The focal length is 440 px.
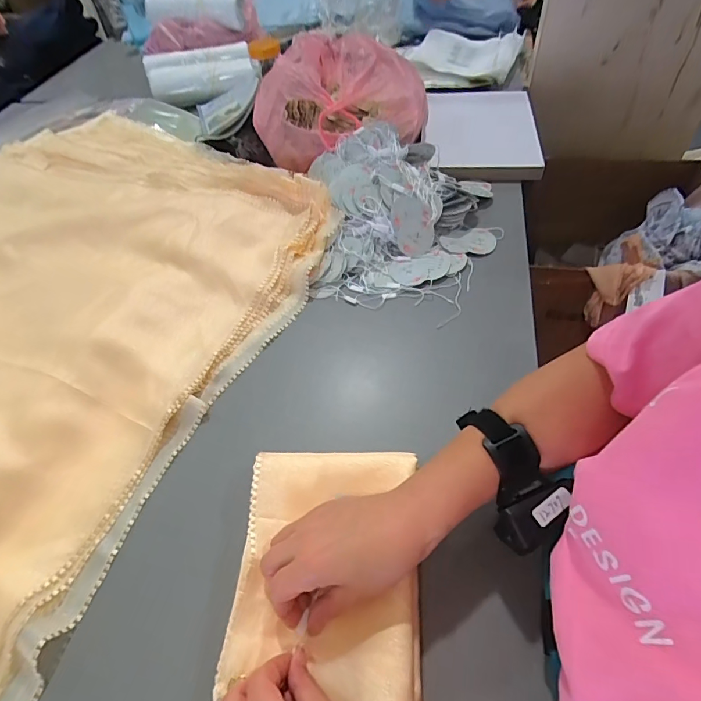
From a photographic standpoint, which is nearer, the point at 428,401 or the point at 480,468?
the point at 480,468

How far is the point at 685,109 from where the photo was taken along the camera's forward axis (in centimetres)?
89.7

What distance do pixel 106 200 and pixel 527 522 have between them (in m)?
0.716

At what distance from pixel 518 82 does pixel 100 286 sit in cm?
96.1

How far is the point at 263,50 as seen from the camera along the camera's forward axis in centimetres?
83.5

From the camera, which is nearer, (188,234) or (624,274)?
(188,234)

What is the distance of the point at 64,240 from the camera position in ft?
2.040

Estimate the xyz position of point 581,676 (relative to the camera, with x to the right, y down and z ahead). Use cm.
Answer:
(13.3, 18.7, 25.2)

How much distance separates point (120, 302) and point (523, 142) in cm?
86.3

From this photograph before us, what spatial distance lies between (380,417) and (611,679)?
2.481 ft

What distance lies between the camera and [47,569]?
1.297 ft

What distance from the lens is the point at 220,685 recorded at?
12.89 inches

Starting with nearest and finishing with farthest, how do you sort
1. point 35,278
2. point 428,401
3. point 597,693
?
point 597,693, point 35,278, point 428,401

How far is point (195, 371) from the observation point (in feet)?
1.669

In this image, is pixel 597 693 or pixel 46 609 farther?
pixel 46 609

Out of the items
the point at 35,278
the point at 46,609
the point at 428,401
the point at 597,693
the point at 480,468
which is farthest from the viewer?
the point at 428,401

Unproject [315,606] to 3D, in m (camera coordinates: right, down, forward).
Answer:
(-0.028, 0.201, 0.344)

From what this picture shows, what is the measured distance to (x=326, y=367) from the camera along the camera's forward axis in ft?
3.088

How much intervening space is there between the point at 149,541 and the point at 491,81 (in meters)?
1.006

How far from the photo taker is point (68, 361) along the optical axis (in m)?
0.495

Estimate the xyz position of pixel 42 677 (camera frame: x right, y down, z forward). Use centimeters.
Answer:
(-24.4, 25.9, 34.8)

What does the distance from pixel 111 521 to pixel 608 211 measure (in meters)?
1.078

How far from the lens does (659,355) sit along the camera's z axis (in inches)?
11.72
